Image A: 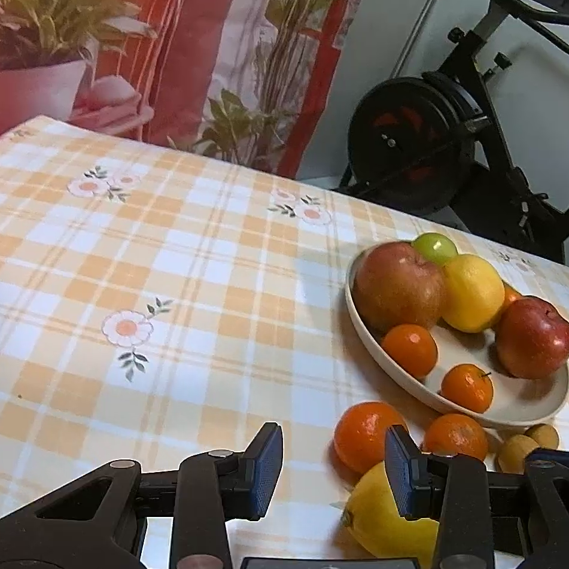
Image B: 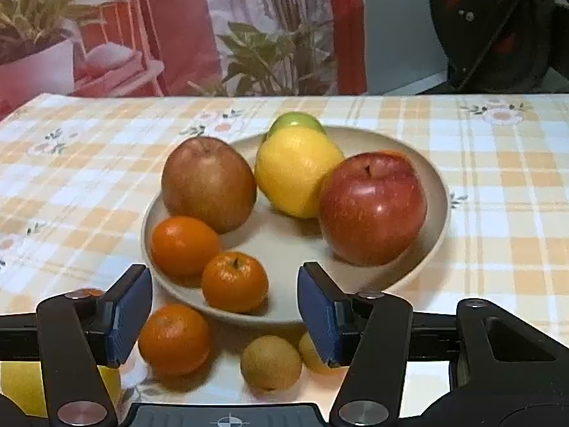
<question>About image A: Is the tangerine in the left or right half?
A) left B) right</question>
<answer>B</answer>
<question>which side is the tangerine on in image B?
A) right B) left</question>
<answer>B</answer>
